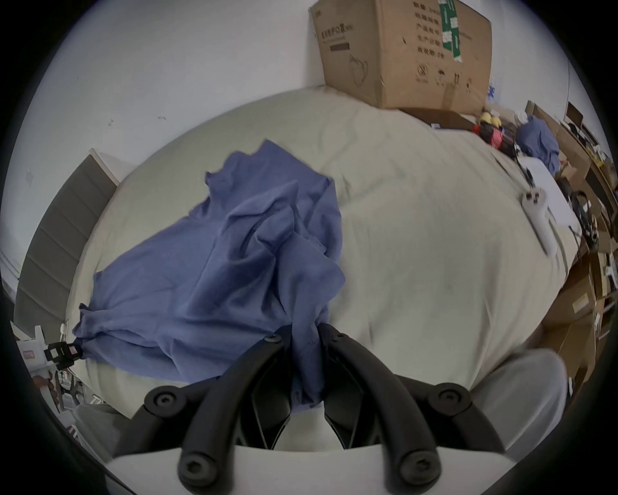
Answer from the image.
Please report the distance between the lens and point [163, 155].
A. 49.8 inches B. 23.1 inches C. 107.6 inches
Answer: B
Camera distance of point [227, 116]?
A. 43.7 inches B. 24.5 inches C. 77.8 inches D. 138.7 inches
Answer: B
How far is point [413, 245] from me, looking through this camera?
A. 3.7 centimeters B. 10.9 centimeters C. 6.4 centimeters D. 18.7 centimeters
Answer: D
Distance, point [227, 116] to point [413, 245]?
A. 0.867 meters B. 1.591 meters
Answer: A
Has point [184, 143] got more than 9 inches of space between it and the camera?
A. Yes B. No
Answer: A
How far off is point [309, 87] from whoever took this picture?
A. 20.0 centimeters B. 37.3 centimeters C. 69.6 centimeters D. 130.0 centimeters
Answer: C
